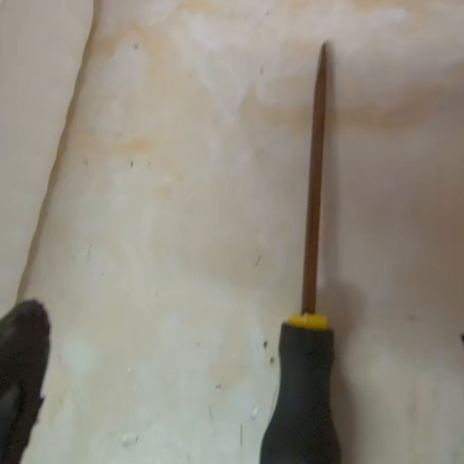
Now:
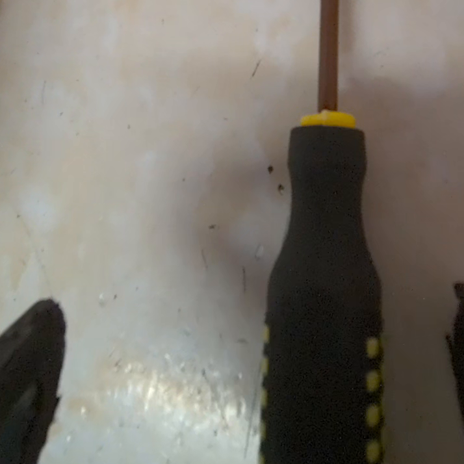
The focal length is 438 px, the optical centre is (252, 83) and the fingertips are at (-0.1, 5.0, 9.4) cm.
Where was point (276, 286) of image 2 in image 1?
[267, 446]
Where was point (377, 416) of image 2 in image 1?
out of view
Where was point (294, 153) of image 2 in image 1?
[282, 342]
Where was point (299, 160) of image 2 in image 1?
[288, 353]
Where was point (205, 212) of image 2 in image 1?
[213, 374]
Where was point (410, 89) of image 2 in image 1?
[368, 295]
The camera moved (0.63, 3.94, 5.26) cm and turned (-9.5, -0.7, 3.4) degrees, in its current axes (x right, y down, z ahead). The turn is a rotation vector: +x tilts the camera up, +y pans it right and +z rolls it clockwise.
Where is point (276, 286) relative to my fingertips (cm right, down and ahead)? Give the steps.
Match in image 1: (267, 446)
Lens distortion: small, but non-square pixels can throw off triangulation
Estimated depth ≈ 8.9 cm
Right of the camera ≈ 0.5 cm
Down from the camera ≈ 3.9 cm
From the fingertips = (right, down, depth) − fingertips = (0.5, 3.9, 8.9) − (-0.1, 5.0, 9.4) = (0.6, -1.1, -0.5) cm
Between the fingers? maybe
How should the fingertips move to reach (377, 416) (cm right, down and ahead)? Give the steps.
Match in image 1: out of view, so can't triangulate
Estimated depth ≈ 8.1 cm
Right of the camera ≈ 2.3 cm
Down from the camera ≈ 5.8 cm
From the fingertips = (right, down, depth) − fingertips = (2.3, 5.8, 8.1) − (-0.1, 5.0, 9.4) = (2.4, 0.8, -1.3) cm
Between the fingers? maybe
